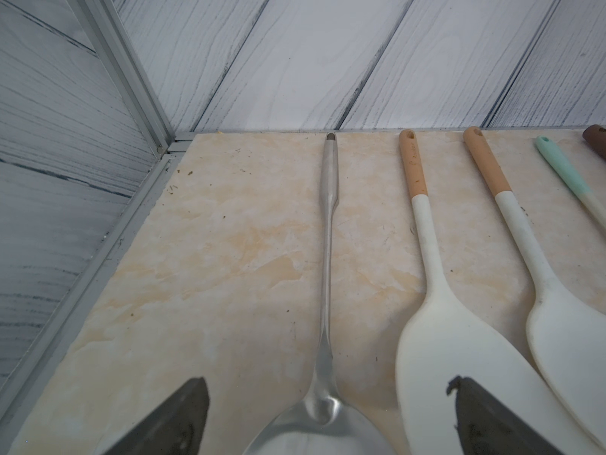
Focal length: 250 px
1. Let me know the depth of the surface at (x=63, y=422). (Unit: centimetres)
16.8 centimetres
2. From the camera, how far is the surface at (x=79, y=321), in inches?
8.7 inches
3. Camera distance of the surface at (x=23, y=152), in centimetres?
26.0 centimetres
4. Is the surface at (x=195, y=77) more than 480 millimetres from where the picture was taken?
no
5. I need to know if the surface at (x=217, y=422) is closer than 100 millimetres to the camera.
no
